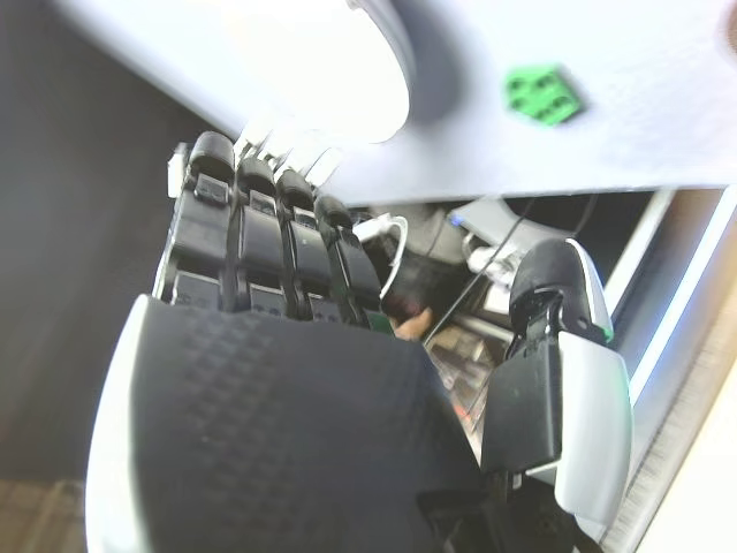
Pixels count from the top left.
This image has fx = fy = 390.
Report the point-to-point distance between point (195, 22) and point (684, 228). In m, please. Roughly is fine. Format: JSON

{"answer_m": 0.63}

Which of point (458, 83) and point (195, 22) is the camera farther from? Format: JSON

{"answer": "point (195, 22)"}

camera to point (584, 99) distance pls
In m, please. Roughly is fine. Format: JSON

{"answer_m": 0.25}

Point (70, 399) farther than point (640, 517) by (m)? Roughly is fine. Format: JSON

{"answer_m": 0.50}

Guess how far point (684, 228) is from the lens. In m, please. Roughly is fine. Format: JSON

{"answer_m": 0.45}

Point (81, 293) — depth (m)? Roughly is fine. Format: JSON

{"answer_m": 0.82}

